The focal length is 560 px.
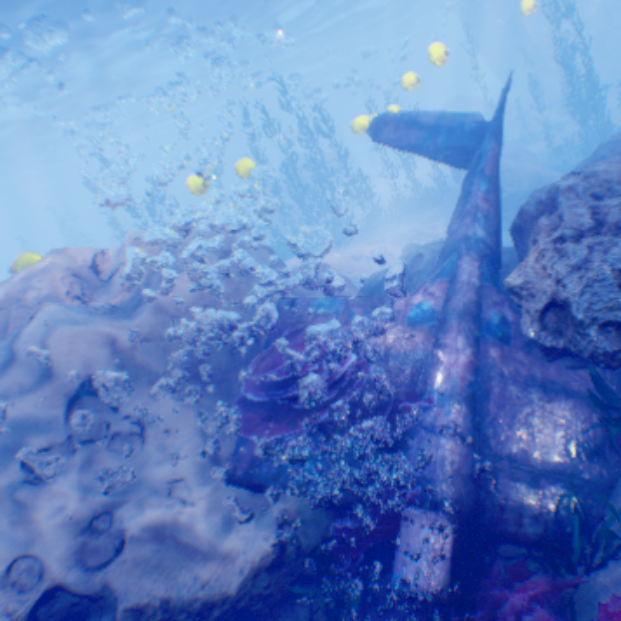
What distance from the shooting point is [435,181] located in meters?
25.7

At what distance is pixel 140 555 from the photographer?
632 cm

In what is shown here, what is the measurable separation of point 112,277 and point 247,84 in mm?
51194

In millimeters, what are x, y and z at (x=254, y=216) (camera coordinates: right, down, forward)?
(-6078, -11246, 66805)

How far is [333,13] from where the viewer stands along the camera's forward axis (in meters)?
39.1

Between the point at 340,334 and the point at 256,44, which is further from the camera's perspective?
the point at 256,44

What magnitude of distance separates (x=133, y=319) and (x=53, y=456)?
2.08m

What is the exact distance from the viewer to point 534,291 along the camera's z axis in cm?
576

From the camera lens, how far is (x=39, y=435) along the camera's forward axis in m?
7.19

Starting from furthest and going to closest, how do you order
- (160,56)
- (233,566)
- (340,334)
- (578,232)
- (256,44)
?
(256,44) → (160,56) → (340,334) → (233,566) → (578,232)

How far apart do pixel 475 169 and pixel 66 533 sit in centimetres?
752

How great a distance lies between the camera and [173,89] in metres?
44.8

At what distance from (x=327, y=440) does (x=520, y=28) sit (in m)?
36.2

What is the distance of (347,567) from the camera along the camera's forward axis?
6149mm

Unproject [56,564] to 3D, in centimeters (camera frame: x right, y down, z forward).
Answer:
(-249, 254, 629)

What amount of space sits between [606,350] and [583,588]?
2498mm

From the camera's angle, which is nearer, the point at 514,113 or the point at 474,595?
the point at 474,595

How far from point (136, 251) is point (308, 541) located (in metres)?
5.27

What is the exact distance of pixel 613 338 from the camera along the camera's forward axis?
5000 millimetres

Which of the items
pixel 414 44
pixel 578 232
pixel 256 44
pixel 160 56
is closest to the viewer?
pixel 578 232

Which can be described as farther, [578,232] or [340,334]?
[340,334]

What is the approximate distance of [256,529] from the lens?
6553 millimetres

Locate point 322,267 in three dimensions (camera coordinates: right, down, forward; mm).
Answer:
(311, -885, 11069)
